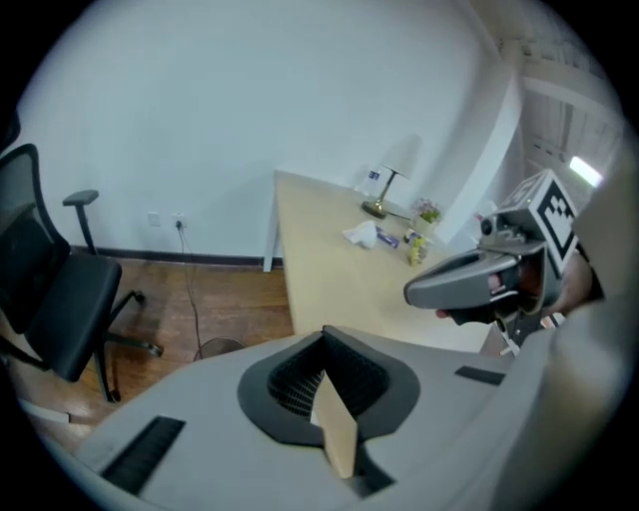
does point x=389, y=143 exceed 40 cm in distance from the camera Yes
Which would the camera see as farther away: the crumpled white paper at x=361, y=234 or the round black bin at x=221, y=348? round black bin
Check the photo: how much farther is point x=202, y=255 than point x=283, y=353 (centimetres)? Round it. Just the number. 84
I'm checking: point x=316, y=179 further than 100 cm from the camera? No
Which is farther out, point x=277, y=305 or point x=315, y=225? point x=277, y=305
Estimate the distance from the camera to point x=194, y=216. Use centimetres. Round it. Just the number. 73
